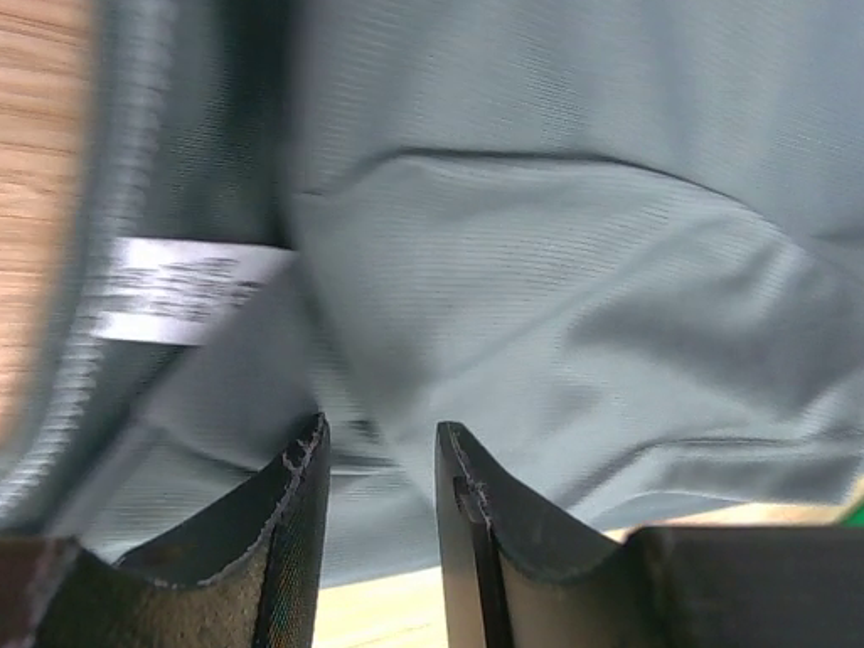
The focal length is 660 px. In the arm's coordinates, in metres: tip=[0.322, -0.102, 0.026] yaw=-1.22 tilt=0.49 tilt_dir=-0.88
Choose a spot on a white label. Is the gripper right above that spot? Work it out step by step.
White label: pixel (181, 286)
Spot straight below the gripper: (365, 398)
Offset right in the image ≈ -0.034 m
Offset up in the image ≈ 0.041 m
Image right, in the arm's axes = (cos(yaw), sin(yaw)) = (cos(-1.22), sin(-1.22)) = (0.344, -0.939)
Image up, in the arm's axes = (-sin(yaw), cos(yaw)) = (0.939, 0.344)
Move = offset right * image right + offset up * image up = -0.034 * (0.344, -0.939) + 0.041 * (0.939, 0.344) = (0.027, 0.046) m
Target = tip + move = (0.322, -0.102) + (0.027, 0.046) = (0.349, -0.056) m
Distance to move = sqrt(0.027^2 + 0.046^2) = 0.053 m
Lined up (within 0.02 m)? 0.053 >= 0.02, so no
